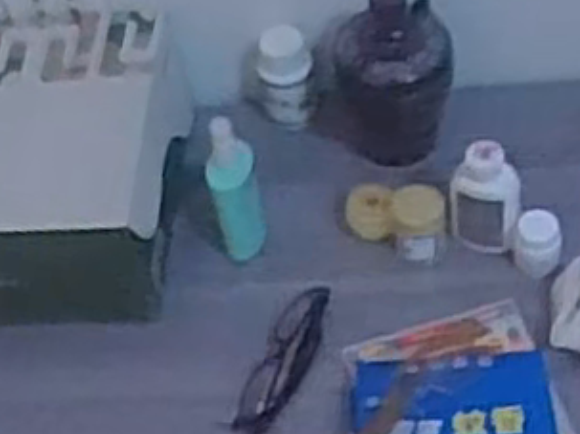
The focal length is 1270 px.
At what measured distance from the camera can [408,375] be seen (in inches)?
36.44

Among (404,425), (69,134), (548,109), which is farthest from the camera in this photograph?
(548,109)

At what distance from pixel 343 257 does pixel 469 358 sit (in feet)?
0.54

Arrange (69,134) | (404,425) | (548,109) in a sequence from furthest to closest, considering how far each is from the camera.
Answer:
1. (548,109)
2. (69,134)
3. (404,425)

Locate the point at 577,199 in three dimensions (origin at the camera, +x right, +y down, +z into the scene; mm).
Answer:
(277, -17, 1212)

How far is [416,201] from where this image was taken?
106.3cm

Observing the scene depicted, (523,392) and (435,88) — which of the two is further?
(435,88)

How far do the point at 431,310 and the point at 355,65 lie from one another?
0.22 meters

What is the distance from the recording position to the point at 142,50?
1.09 m

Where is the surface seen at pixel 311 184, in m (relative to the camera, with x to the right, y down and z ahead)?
(0.019, -0.029, 1.145)

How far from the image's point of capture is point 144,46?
1.09m

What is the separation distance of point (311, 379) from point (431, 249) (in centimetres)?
15.6

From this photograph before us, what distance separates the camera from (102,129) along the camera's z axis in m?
1.03

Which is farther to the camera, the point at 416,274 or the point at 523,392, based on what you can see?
the point at 416,274

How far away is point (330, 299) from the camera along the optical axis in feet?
3.46

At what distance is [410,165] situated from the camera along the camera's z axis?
117.9 centimetres

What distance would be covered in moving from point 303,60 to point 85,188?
266mm

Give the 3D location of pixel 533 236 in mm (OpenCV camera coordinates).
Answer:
(202, 16, 1049)

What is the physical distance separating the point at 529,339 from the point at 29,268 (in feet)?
1.35

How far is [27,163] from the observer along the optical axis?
1014 mm

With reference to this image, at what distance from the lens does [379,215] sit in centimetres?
108.0

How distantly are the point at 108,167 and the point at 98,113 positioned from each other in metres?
0.07

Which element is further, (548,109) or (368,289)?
(548,109)
